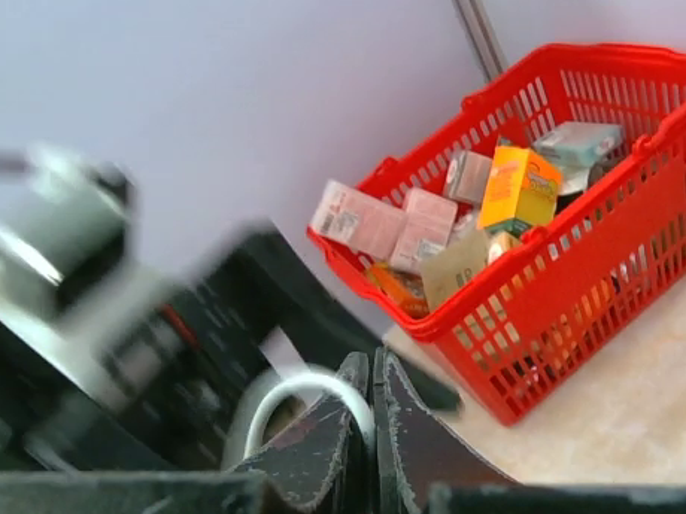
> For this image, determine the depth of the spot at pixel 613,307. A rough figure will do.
659 mm
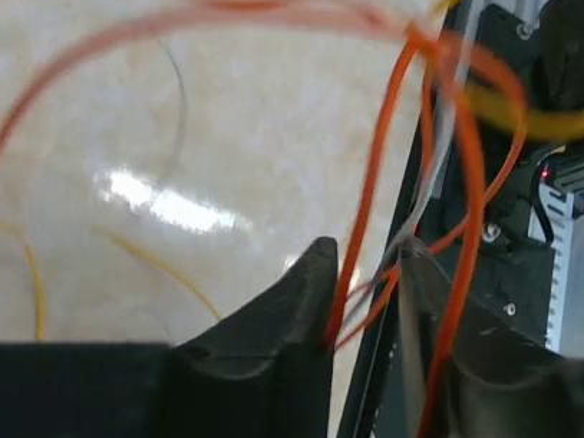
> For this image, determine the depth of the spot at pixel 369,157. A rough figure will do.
352 mm
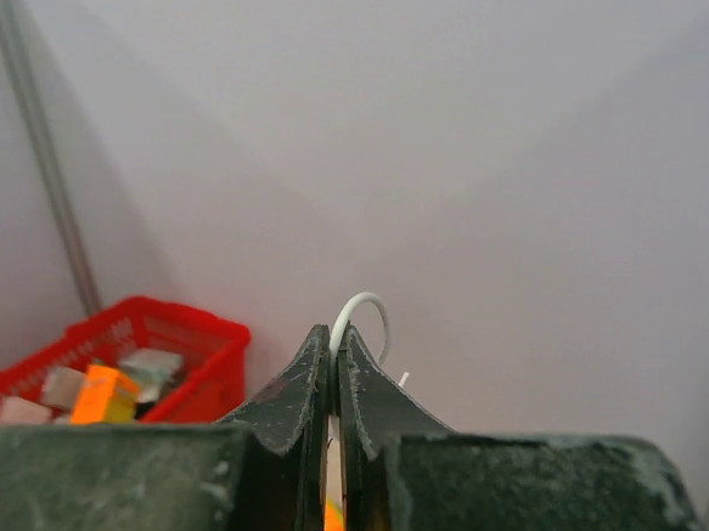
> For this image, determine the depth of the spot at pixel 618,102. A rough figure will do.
577 mm
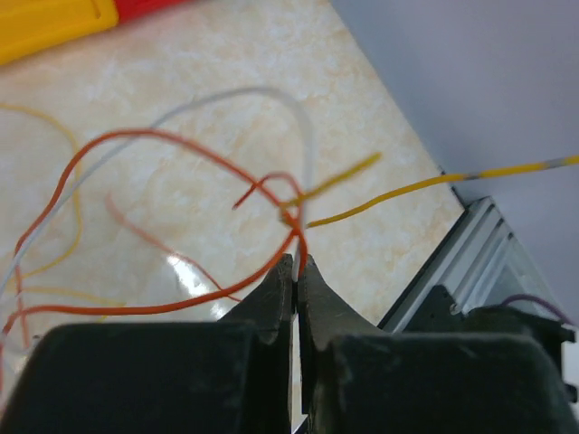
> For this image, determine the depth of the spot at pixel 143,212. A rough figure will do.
297 mm
